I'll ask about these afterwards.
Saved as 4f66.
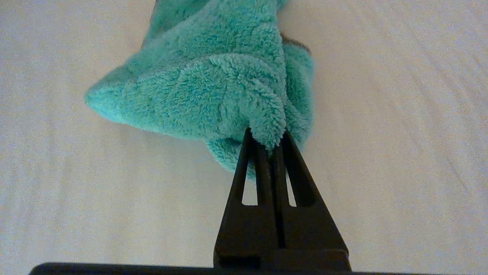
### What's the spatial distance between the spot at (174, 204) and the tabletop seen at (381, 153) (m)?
The vector from the spot at (174, 204) to the tabletop seen at (381, 153) has a length of 0.132m.

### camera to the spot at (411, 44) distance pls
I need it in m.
The range from the camera to the spot at (411, 44) is 0.175m.

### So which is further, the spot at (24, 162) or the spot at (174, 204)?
Between the spot at (24, 162) and the spot at (174, 204), the more distant from the lens is the spot at (24, 162).

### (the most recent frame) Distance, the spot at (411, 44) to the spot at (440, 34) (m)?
Taking depth into account, the spot at (411, 44) and the spot at (440, 34) are 0.022m apart.

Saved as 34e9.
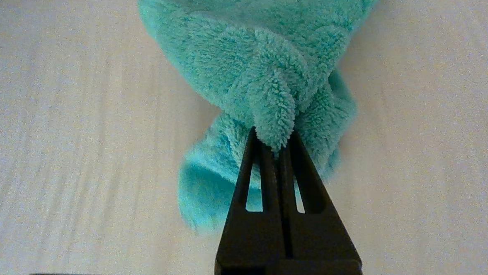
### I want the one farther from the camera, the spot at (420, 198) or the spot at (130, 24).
Of the spot at (420, 198) and the spot at (130, 24), the one sitting further away is the spot at (130, 24).

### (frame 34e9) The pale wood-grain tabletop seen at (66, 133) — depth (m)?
The depth of the pale wood-grain tabletop seen at (66, 133) is 0.200m.

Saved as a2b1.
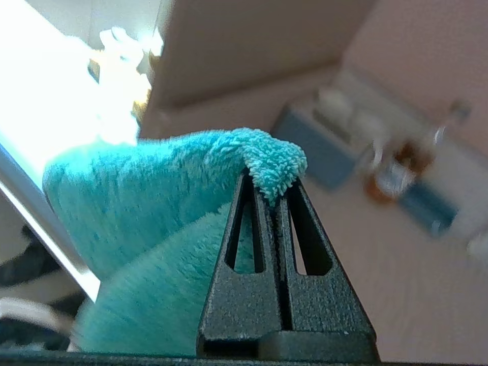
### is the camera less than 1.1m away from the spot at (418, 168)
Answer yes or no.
Yes.

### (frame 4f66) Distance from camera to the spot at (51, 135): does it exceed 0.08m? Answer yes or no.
Yes.

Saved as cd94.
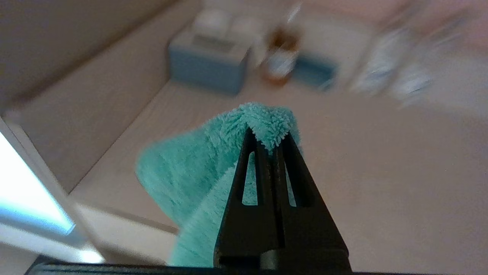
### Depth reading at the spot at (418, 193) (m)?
The camera is separated from the spot at (418, 193) by 0.436m.

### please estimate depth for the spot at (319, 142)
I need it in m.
Relative to the camera, the spot at (319, 142) sits at a depth of 0.490m.

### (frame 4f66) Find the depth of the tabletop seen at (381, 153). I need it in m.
The tabletop seen at (381, 153) appears at a camera distance of 0.151m.

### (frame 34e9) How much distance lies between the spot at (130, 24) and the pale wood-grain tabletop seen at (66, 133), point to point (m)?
The vector from the spot at (130, 24) to the pale wood-grain tabletop seen at (66, 133) has a length of 0.100m.

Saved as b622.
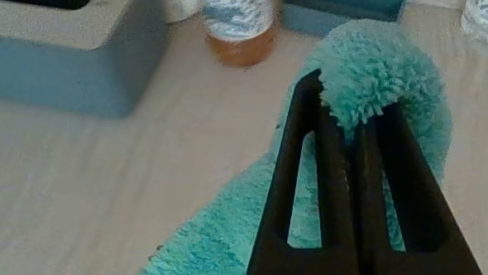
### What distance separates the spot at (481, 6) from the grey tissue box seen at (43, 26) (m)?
The vector from the spot at (481, 6) to the grey tissue box seen at (43, 26) has a length of 0.370m.

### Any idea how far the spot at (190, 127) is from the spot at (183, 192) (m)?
The spot at (190, 127) and the spot at (183, 192) sit about 0.064m from each other.

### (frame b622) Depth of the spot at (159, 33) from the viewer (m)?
The distance from the camera to the spot at (159, 33) is 0.502m.

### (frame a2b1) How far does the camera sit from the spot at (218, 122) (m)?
From the lens, the spot at (218, 122) is about 0.440m away.

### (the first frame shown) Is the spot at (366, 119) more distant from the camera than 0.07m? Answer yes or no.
Yes.

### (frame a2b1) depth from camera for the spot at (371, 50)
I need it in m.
The picture puts the spot at (371, 50) at a depth of 0.686m.

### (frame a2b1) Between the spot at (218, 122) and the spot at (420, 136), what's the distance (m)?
The actual distance between the spot at (218, 122) and the spot at (420, 136) is close to 0.378m.

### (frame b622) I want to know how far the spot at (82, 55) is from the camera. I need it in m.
From where the picture was taken, the spot at (82, 55) is about 0.412m away.

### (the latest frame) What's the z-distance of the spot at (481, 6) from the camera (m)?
Along the camera's viewing axis, the spot at (481, 6) is 0.458m out.

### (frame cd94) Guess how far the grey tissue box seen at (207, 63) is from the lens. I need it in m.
Seen from the camera, the grey tissue box seen at (207, 63) lies at a depth of 0.505m.

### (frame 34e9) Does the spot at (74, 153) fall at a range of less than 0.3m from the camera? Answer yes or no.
Yes.

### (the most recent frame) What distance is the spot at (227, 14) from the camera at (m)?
The distance between the lens and the spot at (227, 14) is 0.451m.

